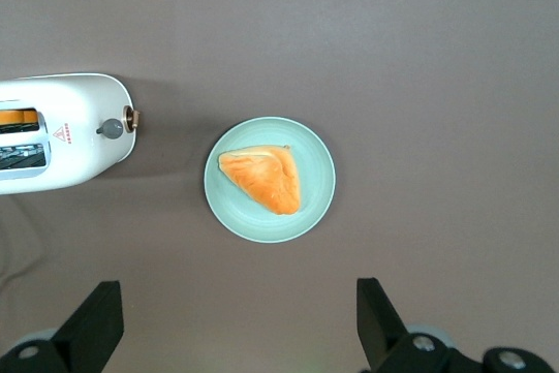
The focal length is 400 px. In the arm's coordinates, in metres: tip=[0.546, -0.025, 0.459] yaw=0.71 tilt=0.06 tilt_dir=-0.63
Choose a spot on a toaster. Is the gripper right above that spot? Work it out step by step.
Toaster: pixel (34, 133)
Spot straight below the gripper: (258, 120)
Offset right in the image ≈ -0.253 m
Offset up in the image ≈ 0.011 m, ignoring height (the point only appears below the landing spot because of the viewpoint)
Image right, in the arm's axes = (cos(yaw), sin(yaw)) = (cos(0.71), sin(0.71)) = (0.758, 0.652)
Image up, in the arm's axes = (-sin(yaw), cos(yaw)) = (-0.652, 0.758)
Move = offset right · image right + offset up · image up = -0.253 · (0.758, 0.652) + 0.011 · (-0.652, 0.758) = (-0.199, -0.157) m
Target = tip + move = (0.546, -0.025) + (-0.199, -0.157) = (0.347, -0.182) m
Length of the move = √((-0.199)² + (-0.157)²) = 0.253 m
Lined up (within 0.02 m)? 0.253 ≥ 0.02, so no
